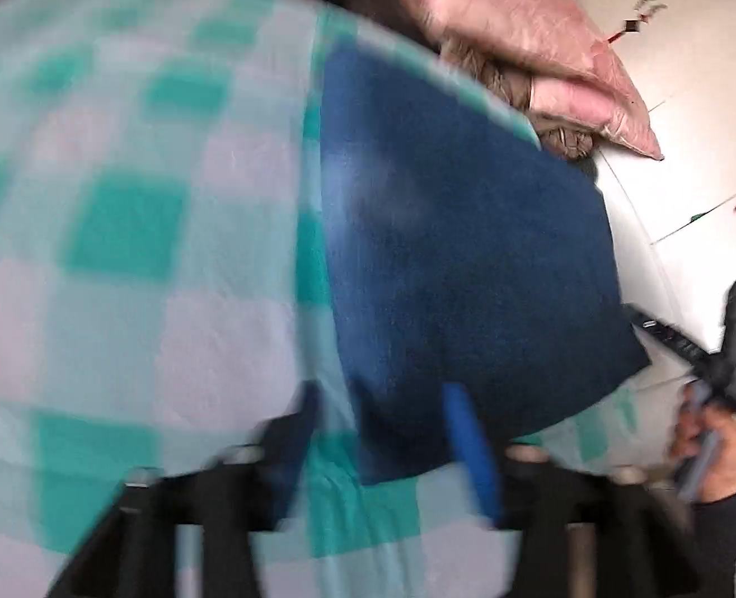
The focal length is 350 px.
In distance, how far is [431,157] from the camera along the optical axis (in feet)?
0.676

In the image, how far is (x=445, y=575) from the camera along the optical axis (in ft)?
0.437

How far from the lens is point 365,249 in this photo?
163 millimetres

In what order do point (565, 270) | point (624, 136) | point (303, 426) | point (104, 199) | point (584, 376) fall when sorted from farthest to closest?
1. point (624, 136)
2. point (565, 270)
3. point (584, 376)
4. point (104, 199)
5. point (303, 426)

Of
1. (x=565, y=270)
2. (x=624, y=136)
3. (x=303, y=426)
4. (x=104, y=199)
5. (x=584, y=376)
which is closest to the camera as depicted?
(x=303, y=426)

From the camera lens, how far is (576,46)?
0.509 metres

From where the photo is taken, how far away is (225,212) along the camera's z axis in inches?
5.97

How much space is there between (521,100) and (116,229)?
0.868 meters

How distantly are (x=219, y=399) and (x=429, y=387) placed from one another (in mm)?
90

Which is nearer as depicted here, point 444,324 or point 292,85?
point 444,324

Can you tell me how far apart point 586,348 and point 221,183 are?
26.6 centimetres

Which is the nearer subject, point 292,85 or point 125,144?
point 125,144

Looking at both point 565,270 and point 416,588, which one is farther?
point 565,270

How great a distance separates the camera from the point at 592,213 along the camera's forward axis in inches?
11.85

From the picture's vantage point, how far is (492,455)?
7.8cm

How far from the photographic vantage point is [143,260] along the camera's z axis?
12.2cm

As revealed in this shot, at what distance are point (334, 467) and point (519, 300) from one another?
0.144 metres

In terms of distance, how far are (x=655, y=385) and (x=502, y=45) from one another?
934 millimetres

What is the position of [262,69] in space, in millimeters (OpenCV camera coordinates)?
(-82, -173, 210)

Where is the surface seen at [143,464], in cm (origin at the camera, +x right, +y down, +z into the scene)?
(-8.2, 5.9, 9.4)

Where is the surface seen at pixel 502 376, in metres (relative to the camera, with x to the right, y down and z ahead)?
(0.072, 0.041, 0.172)

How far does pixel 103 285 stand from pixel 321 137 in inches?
5.87

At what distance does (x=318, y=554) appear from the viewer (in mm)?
119
